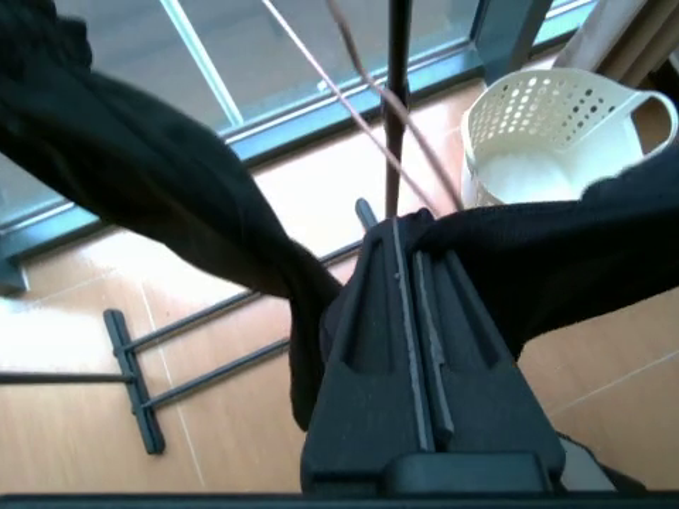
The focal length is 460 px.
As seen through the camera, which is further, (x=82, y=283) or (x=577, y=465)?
(x=82, y=283)

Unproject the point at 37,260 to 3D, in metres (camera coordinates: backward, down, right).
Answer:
(-1.375, 0.018, -0.863)

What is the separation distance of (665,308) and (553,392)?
0.385 meters

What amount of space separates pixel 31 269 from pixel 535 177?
146.3 cm

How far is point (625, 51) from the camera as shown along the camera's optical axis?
43.32 inches

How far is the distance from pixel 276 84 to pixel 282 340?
70.1 centimetres

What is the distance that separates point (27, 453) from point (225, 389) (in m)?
0.536

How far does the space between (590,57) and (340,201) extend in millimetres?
762

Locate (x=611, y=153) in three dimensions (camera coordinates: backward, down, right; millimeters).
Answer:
(-1076, -246, 660)

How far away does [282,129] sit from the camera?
4.560ft

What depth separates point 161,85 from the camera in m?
1.133

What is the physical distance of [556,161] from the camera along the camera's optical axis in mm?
1280

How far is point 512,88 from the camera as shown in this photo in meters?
1.086

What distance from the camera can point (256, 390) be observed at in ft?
4.031

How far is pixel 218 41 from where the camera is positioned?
1.072 meters

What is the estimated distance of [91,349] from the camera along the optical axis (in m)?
1.288

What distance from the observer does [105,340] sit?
50.89 inches

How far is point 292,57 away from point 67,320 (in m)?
0.942

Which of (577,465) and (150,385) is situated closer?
(577,465)

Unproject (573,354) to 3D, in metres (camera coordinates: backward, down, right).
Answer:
(-1.169, 0.261, 0.613)

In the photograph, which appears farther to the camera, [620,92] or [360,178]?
[360,178]
